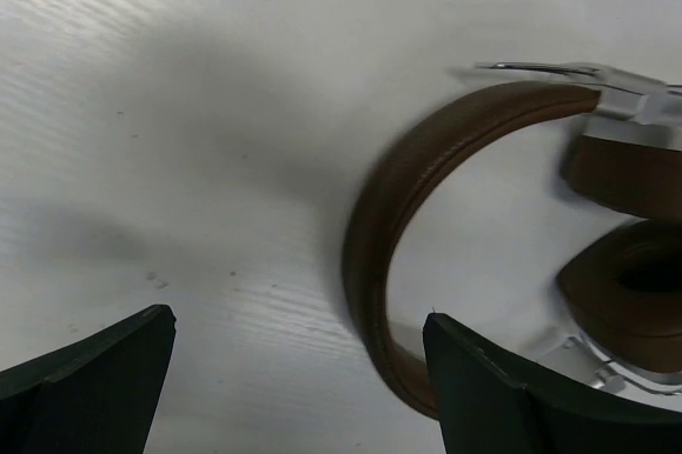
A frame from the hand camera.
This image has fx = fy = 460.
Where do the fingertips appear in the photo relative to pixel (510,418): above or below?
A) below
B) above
B)

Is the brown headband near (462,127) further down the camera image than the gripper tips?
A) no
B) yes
A)

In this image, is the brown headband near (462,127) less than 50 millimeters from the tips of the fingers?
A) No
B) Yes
A)

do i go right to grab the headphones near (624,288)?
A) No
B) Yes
B)

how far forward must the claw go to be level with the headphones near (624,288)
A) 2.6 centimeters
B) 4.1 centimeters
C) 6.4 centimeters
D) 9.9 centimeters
B)

